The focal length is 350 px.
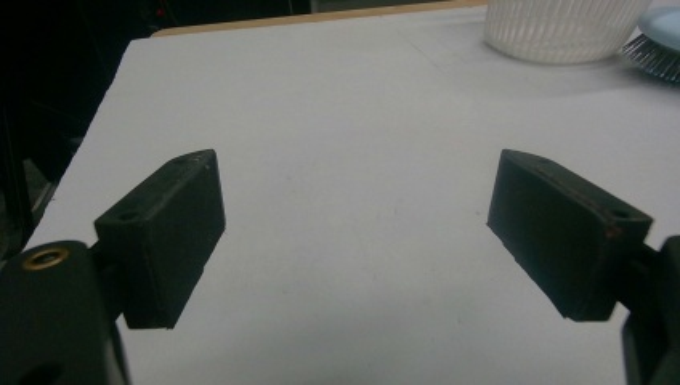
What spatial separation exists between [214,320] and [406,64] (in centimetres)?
26.4

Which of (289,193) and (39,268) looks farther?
(289,193)

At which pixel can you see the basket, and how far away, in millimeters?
[562, 28], 281 millimeters

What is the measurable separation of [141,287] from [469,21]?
43.5 cm

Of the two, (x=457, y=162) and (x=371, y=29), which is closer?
(x=457, y=162)

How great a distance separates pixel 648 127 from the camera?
0.23m

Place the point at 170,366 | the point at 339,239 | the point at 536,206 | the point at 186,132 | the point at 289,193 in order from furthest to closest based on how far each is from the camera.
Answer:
1. the point at 186,132
2. the point at 289,193
3. the point at 339,239
4. the point at 170,366
5. the point at 536,206

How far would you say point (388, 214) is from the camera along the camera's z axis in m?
0.18

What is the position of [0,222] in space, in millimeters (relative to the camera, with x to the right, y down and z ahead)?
(-1035, 89, 1056)

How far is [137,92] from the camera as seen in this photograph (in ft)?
0.92

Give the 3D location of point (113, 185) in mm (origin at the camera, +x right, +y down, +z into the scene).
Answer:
(-129, -4, 197)

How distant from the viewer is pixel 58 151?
1213mm

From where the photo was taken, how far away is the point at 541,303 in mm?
141

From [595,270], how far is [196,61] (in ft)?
1.12

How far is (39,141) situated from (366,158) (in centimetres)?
139.7

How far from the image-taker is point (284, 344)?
0.422 feet

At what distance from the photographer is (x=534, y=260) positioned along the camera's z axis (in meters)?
0.09

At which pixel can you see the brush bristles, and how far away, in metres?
(653, 52), 0.283 metres

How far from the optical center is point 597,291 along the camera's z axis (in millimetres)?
74
